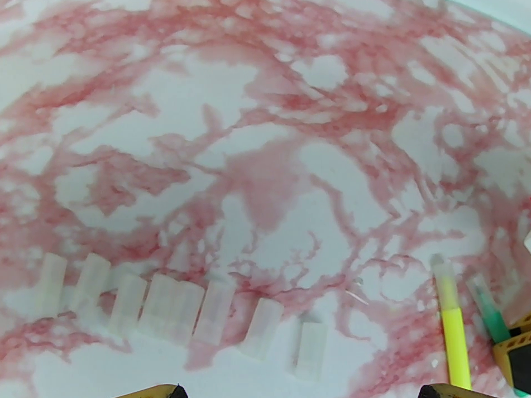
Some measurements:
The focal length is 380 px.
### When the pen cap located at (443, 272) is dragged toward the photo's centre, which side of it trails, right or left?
right

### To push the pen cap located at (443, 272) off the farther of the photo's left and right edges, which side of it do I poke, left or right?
right

